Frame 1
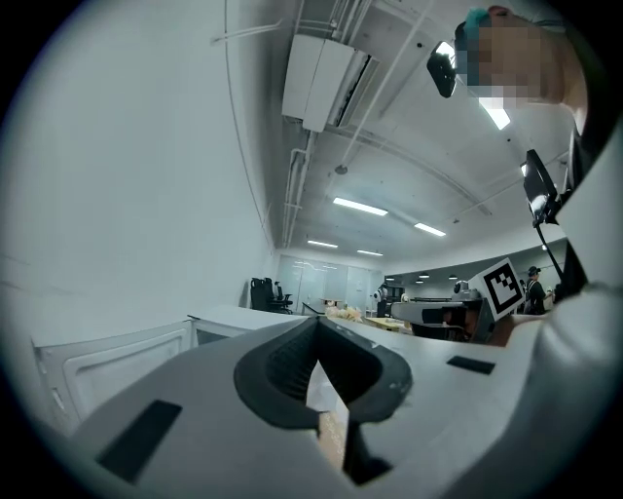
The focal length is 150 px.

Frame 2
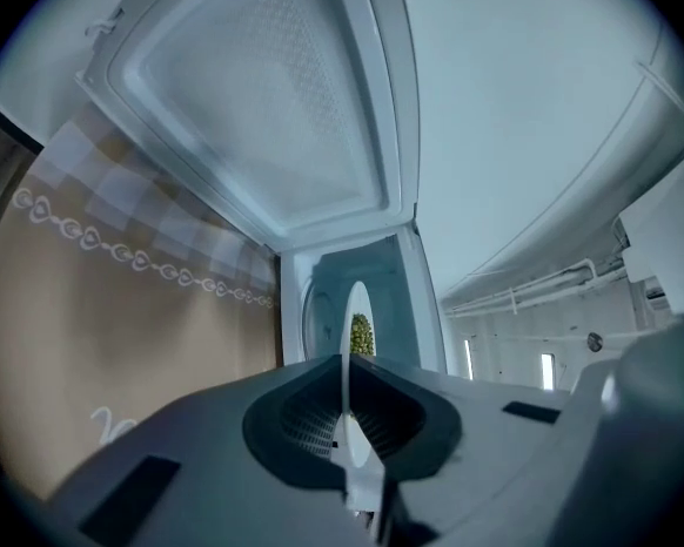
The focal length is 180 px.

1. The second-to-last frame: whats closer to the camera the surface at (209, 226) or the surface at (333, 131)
The surface at (209, 226)
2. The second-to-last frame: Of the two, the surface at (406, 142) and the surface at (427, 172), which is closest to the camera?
The surface at (406, 142)
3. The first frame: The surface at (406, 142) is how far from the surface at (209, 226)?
Approx. 9 ft
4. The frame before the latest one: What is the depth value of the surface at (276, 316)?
Approx. 2 ft
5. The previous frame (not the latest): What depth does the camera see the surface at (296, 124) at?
Approx. 5 ft
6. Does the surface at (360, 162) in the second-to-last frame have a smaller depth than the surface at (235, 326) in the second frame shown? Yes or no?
No
